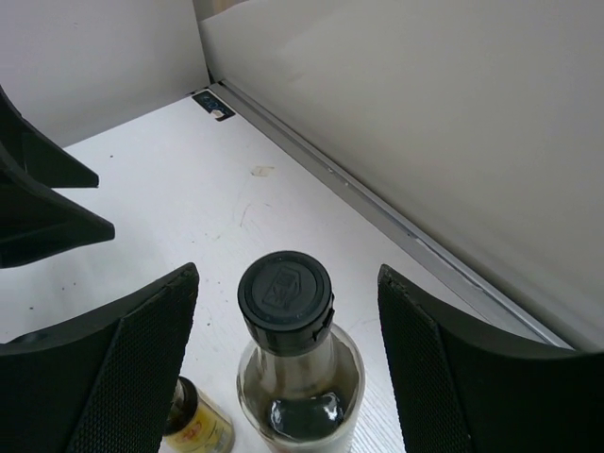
Query: Between the spot at pixel (172, 139) and the spot at pixel (377, 81), what's closest to the camera?
Result: the spot at pixel (377, 81)
Query: Is the spot at pixel (472, 223) less than 30 centimeters away from where the picture was taken?
Result: nope
Query: Straight-line distance, the spot at pixel (472, 223) to the spot at pixel (160, 162) in centimeters?
Result: 44.4 centimeters
Query: the camera and the spot at pixel (175, 61) less than 130 centimeters apart?
Result: yep
Query: need distance the spot at pixel (175, 61) to the spot at pixel (142, 240)
Answer in centimeters.
Result: 41.3 centimeters
Query: Tell me which of the spot at pixel (142, 240) and the spot at pixel (504, 86) sits nearer to the lens.
Result: the spot at pixel (504, 86)
